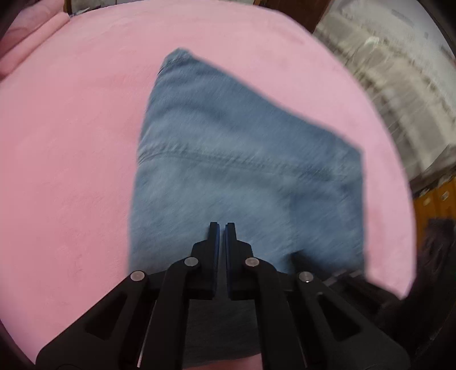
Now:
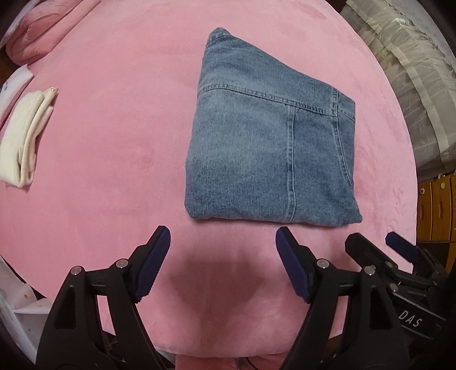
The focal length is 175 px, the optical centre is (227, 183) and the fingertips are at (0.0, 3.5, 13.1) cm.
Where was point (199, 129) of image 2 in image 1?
[137, 244]
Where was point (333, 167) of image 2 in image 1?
[345, 251]
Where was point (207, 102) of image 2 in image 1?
[149, 182]
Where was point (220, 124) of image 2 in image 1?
[174, 234]
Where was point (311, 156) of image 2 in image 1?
[318, 245]
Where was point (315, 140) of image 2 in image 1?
[320, 219]
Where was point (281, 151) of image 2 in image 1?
[277, 253]
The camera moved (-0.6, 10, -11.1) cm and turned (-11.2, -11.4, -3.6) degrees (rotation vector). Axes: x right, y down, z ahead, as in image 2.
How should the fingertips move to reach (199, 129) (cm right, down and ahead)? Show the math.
Same point in image 1: (137, 244)
Lens distortion: too large to triangulate
Depth ≈ 25.7 cm
Right of the camera ≈ -4.2 cm
Down from the camera ≈ -8.2 cm
Offset = (right, down, depth) - fingertips = (-4.2, -8.2, 25.7) - (0.0, 3.5, 13.1) = (-4.2, -11.7, 12.6) cm
Between the fingers? no
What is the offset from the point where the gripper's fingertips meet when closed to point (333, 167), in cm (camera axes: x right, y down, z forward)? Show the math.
Same point in image 1: (345, 251)
Lens distortion: too large to triangulate
Depth ≈ 28.1 cm
Right of the camera ≈ 19.7 cm
Down from the camera ≈ -2.9 cm
Offset = (right, down, depth) - fingertips = (19.7, -2.9, 28.1) - (0.0, 3.5, 13.1) = (19.7, -6.4, 15.0) cm
Between the fingers? no
